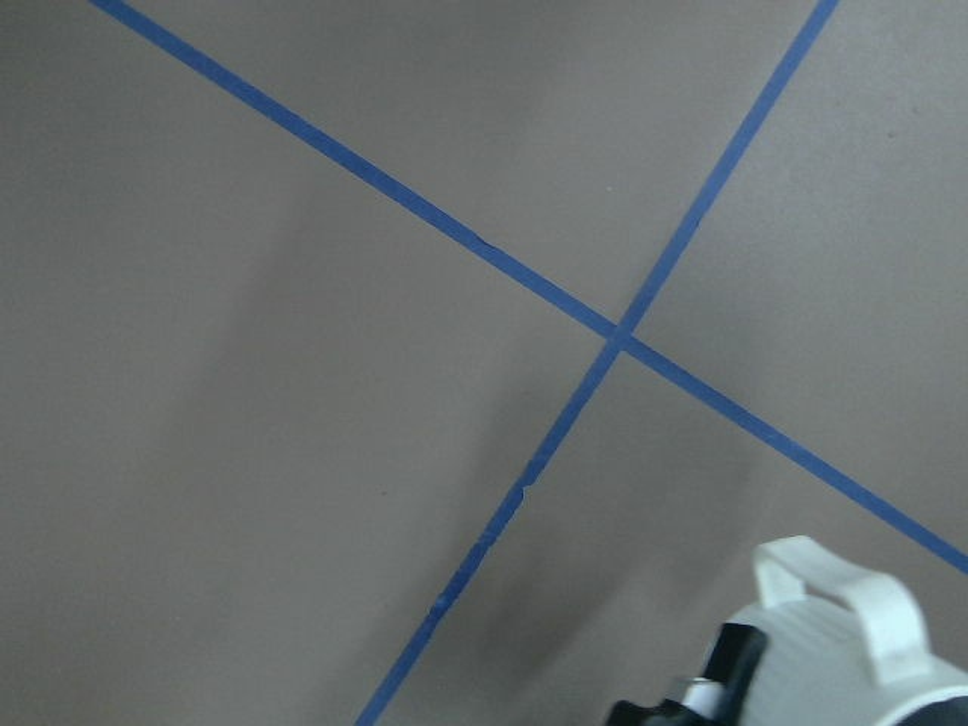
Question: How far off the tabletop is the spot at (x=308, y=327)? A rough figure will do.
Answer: approx. 0 cm

